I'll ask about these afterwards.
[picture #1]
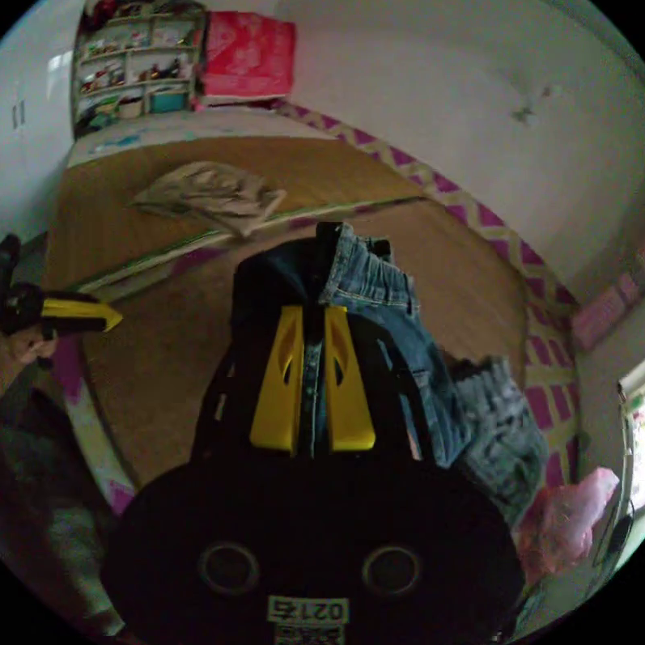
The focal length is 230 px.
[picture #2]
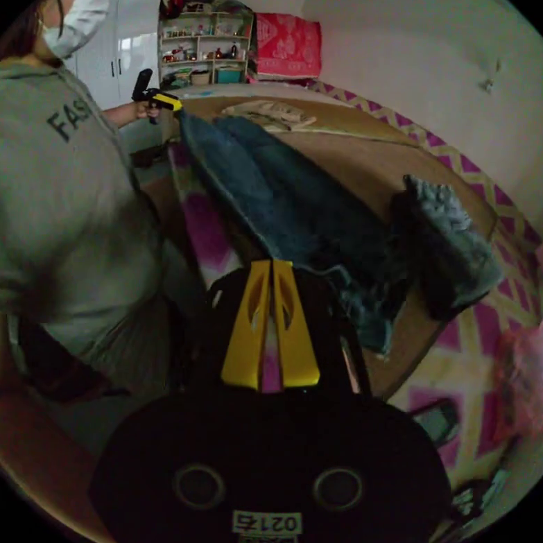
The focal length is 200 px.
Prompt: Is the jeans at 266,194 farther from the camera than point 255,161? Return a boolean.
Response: false

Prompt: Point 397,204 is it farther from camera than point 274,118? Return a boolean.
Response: false

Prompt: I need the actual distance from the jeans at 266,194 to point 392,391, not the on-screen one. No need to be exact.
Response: approx. 0.51 meters

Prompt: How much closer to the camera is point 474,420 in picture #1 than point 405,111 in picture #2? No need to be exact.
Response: 0.93 meters

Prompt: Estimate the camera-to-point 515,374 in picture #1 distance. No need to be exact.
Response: approx. 0.61 meters

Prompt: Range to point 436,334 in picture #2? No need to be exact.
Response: approx. 0.33 meters

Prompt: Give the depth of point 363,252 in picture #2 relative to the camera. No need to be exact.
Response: approx. 0.39 meters

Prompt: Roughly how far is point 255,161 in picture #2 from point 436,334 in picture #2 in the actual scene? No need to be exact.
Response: approx. 0.70 meters

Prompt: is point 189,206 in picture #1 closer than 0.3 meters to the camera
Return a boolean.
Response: false

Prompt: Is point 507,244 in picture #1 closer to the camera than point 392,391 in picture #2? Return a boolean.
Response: false

